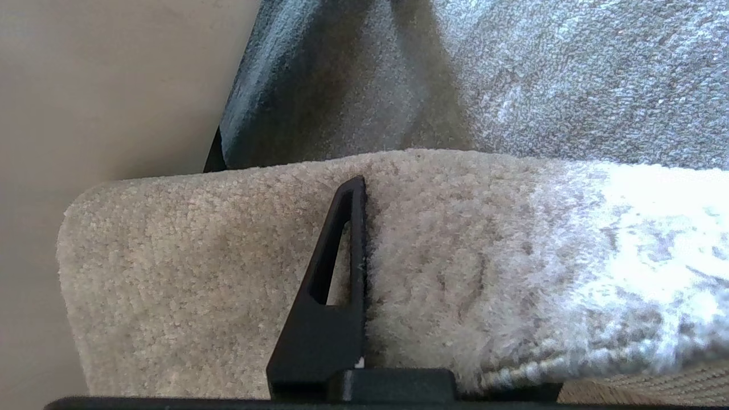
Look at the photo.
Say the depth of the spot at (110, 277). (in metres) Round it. Roughly 0.16 m.
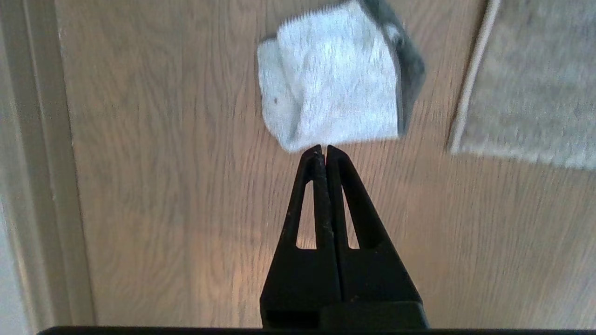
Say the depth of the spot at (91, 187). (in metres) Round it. Roughly 0.33 m.
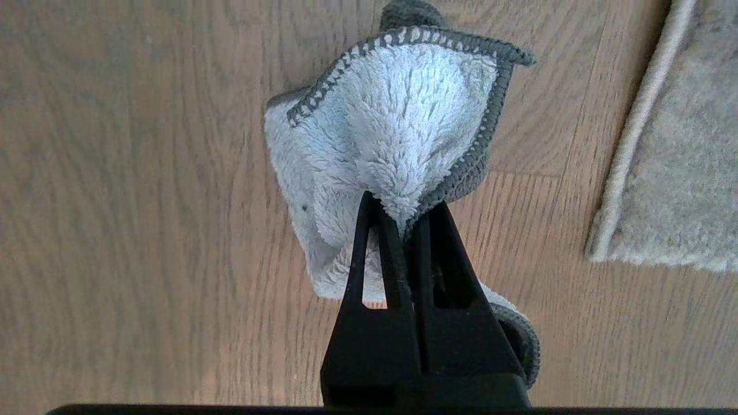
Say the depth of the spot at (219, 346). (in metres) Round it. Roughly 0.25 m.
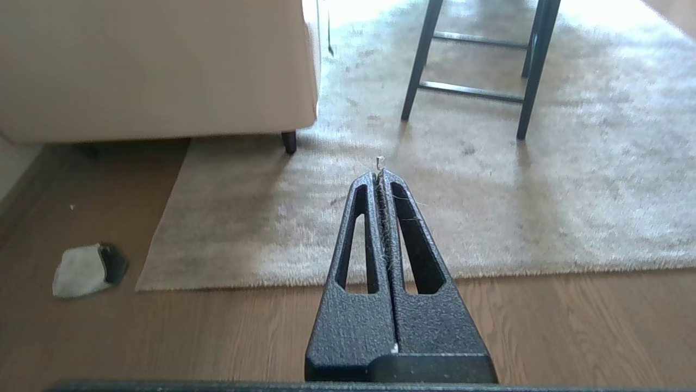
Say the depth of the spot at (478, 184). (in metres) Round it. Roughly 0.99 m.
